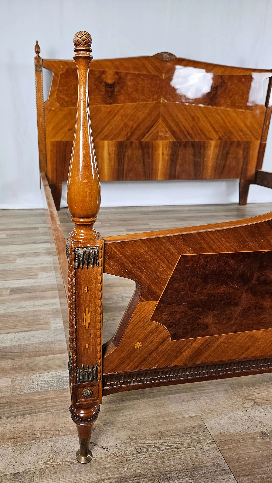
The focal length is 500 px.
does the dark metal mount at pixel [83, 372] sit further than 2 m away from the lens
nope
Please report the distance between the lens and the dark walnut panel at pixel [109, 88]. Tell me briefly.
Close to 3.01 m.
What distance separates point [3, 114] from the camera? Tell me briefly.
3.27 m from the camera.
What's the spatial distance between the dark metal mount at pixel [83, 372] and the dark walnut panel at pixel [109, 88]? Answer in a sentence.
It's about 2.21 m.
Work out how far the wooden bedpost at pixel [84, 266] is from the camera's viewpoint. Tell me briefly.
Maybe 1.08 m.
